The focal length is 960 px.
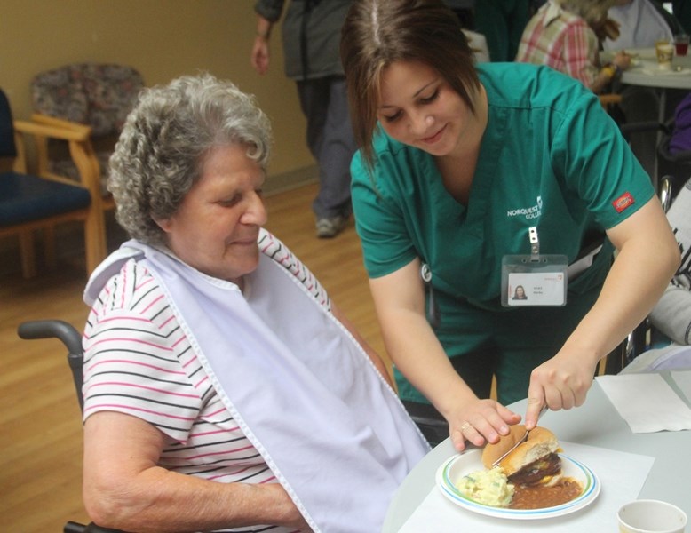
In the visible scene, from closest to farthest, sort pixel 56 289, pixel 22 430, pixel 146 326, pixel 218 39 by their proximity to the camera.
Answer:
pixel 146 326 → pixel 22 430 → pixel 56 289 → pixel 218 39

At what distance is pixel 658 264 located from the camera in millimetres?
1570

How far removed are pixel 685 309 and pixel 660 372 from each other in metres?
0.29

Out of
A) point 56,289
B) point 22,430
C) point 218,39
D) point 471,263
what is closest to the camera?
point 471,263

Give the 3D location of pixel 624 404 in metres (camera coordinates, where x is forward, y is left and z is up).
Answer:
(1.57, -0.46, -0.23)

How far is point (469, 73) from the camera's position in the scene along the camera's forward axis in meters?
1.63

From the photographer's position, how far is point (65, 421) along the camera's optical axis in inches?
126

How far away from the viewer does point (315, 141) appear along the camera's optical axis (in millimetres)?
5312

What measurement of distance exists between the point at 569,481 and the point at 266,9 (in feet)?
13.4

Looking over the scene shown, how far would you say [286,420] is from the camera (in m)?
1.56

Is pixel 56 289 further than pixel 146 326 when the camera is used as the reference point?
Yes

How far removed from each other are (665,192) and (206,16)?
3836mm

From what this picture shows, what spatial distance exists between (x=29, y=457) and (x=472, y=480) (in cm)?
205

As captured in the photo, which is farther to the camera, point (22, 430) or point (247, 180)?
point (22, 430)

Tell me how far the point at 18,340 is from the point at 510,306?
261 cm

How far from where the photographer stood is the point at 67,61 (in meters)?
4.95

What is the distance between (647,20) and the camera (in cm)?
565

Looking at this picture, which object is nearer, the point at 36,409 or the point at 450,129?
the point at 450,129

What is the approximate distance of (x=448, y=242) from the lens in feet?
6.04

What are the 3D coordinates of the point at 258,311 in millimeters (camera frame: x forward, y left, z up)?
(1715, 155, -80)

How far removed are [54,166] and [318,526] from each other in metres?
3.56

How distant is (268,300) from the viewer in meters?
1.75

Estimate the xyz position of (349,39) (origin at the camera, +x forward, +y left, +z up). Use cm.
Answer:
(161, -1, 38)
